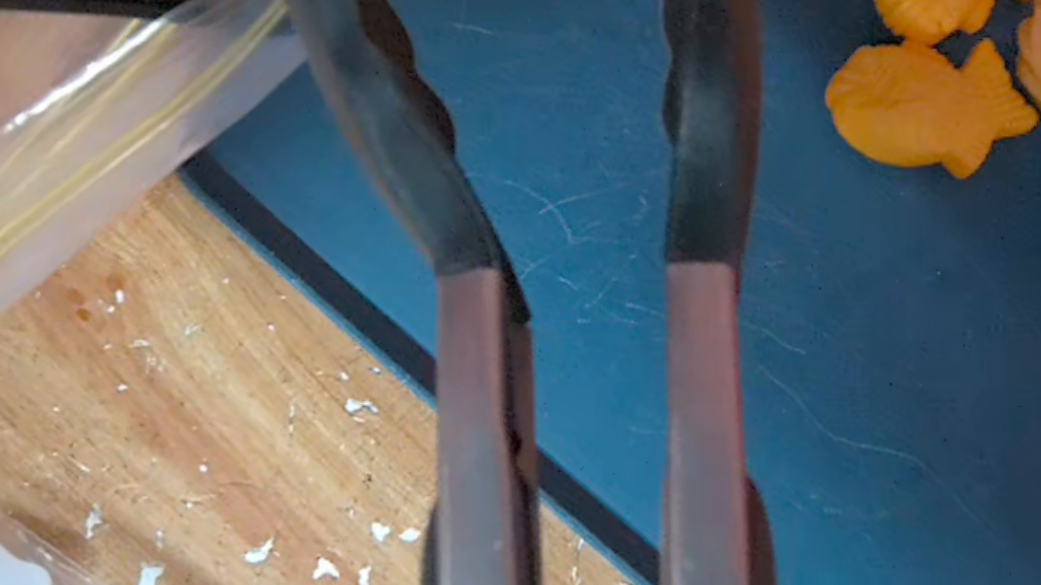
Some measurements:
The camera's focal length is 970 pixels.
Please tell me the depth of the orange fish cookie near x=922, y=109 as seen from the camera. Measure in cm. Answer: Approximately 27.8 cm
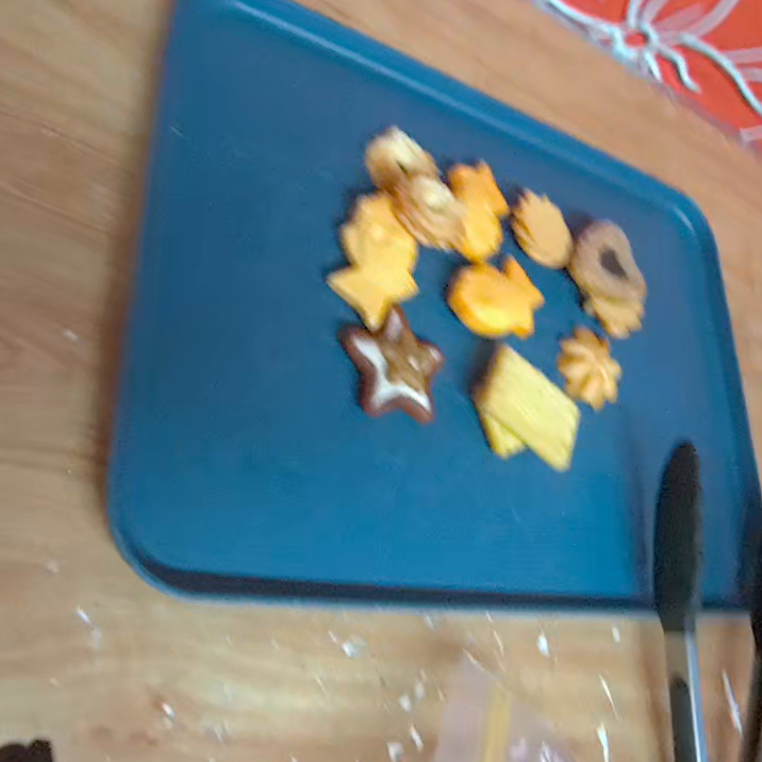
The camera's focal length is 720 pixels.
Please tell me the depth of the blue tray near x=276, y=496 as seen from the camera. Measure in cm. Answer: Approximately 28.3 cm
